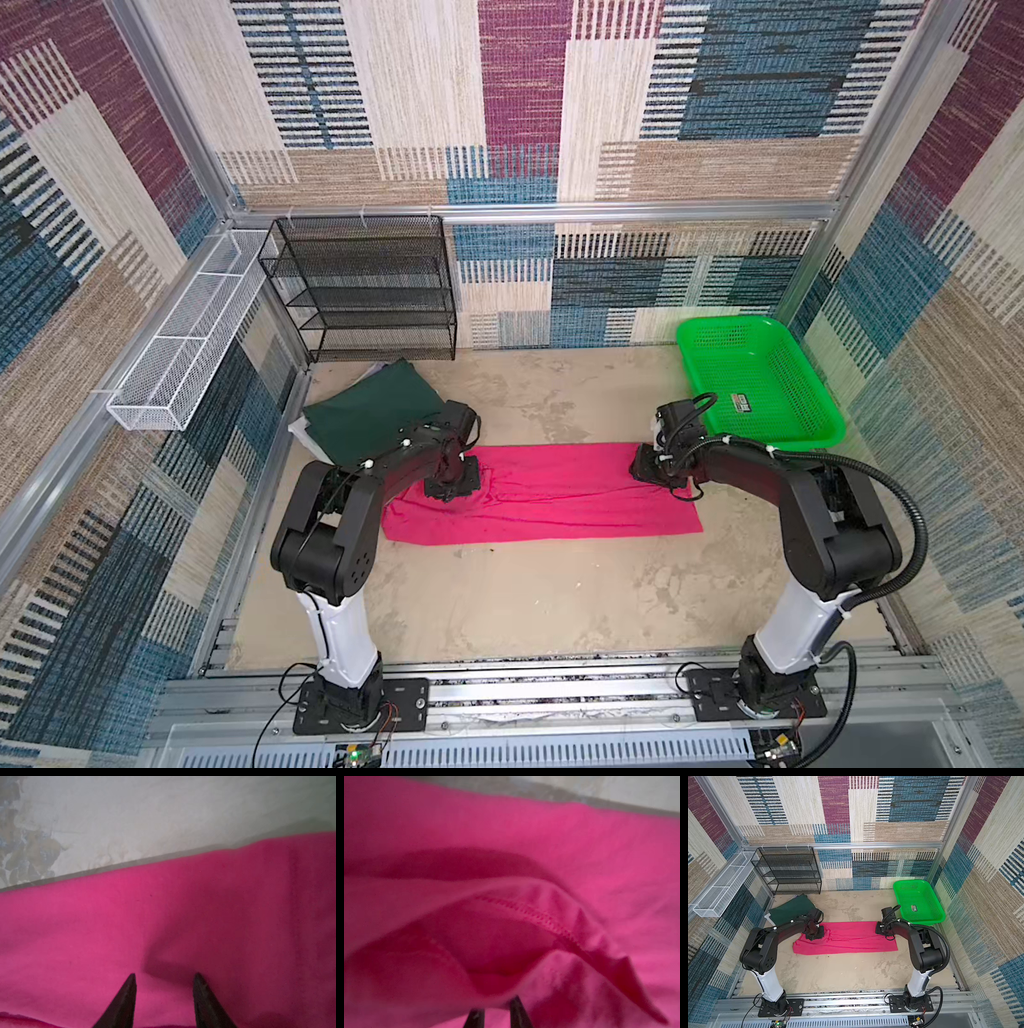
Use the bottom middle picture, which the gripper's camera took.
Depth of the pink t-shirt near (621, 873) from the viewer?
[A] 0.048 m [B] 0.091 m [C] 0.025 m [D] 0.013 m
-> B
My fingers vs the pink t-shirt near (621, 873): how far apart, left to right?
[A] right 0.073 m [B] left 0.073 m
-> A
